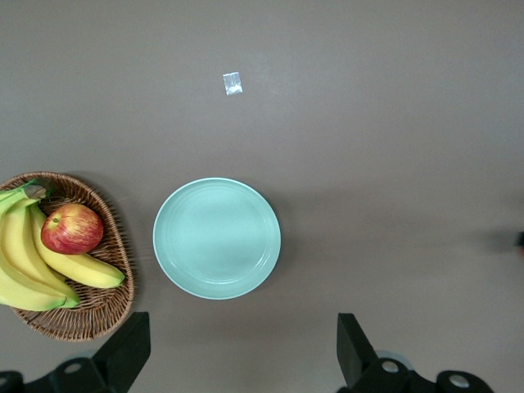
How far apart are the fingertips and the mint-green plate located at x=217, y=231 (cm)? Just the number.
35.4
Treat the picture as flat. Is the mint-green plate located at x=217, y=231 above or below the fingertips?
Above
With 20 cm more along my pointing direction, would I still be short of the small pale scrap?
Yes
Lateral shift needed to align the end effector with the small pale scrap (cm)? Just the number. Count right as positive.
-3.9
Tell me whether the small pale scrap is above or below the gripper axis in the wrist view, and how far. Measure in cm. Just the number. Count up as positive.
+21.4
